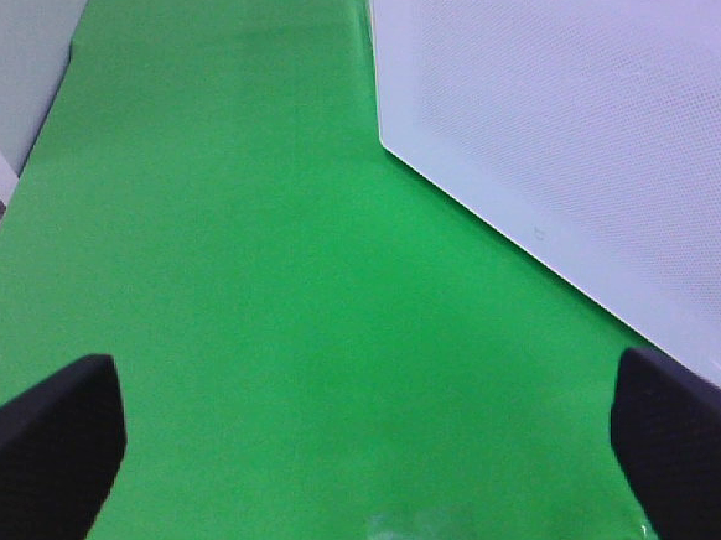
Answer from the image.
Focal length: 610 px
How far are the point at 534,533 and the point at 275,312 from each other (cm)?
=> 22.6
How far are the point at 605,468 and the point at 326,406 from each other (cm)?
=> 17.2
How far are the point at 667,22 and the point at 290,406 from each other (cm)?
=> 30.7
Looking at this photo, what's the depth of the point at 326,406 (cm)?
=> 40.6
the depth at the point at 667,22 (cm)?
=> 27.7
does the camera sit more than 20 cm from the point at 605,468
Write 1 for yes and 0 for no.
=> 1
